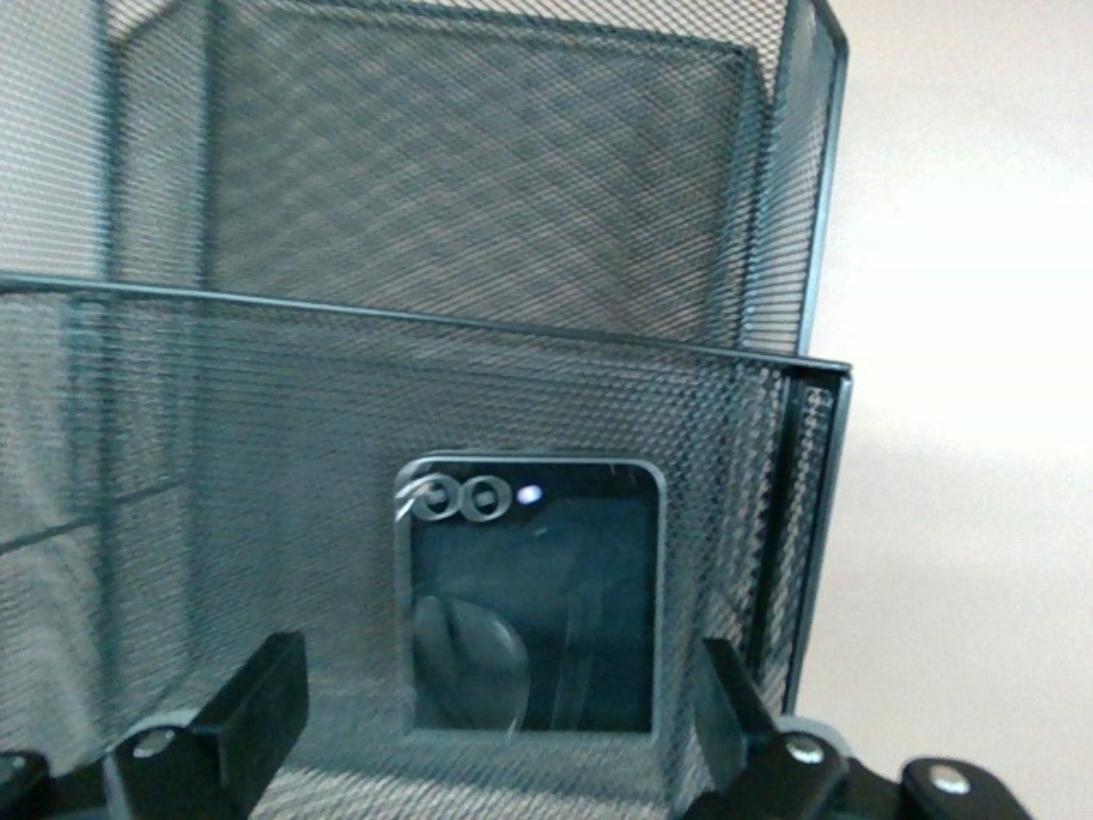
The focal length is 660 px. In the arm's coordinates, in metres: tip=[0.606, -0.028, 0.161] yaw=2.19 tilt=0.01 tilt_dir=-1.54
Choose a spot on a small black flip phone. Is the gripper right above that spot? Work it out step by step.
Small black flip phone: at (530, 598)
Where the gripper would land: (512, 617)
Error right in the picture ≈ 0.005 m
Error up in the picture ≈ 0.005 m
Picture right, in the arm's axes = (cos(yaw), sin(yaw)) = (cos(2.19), sin(2.19)) = (-0.580, 0.814)
Picture up, in the arm's axes = (-sin(yaw), cos(yaw)) = (-0.814, -0.580)
Move = error right × picture right + error up × picture up = 0.005 × (-0.580, 0.814) + 0.005 × (-0.814, -0.580) = (-0.007, 0.001) m
Goal = tip + move = (0.606, -0.028) + (-0.007, 0.001) = (0.599, -0.027) m
Distance to move = √((-0.007)² + 0.001²) = 0.007 m
Lined up (within 0.02 m)? 0.007 < 0.02, so yes
